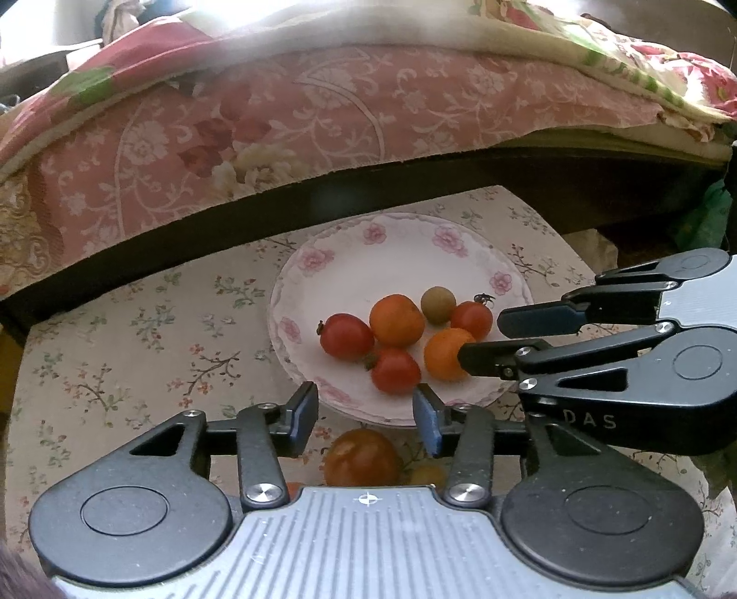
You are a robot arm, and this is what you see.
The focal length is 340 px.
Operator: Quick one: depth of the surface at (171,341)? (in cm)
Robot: 24.7 cm from the camera.
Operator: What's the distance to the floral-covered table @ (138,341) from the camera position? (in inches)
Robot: That's 9.7 in.
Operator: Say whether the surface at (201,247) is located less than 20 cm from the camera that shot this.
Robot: No
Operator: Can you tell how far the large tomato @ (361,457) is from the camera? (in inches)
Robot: Around 6.3 in.
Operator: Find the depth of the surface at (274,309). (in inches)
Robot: The depth is 8.9 in.
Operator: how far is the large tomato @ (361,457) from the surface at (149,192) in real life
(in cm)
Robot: It's about 27.0 cm.
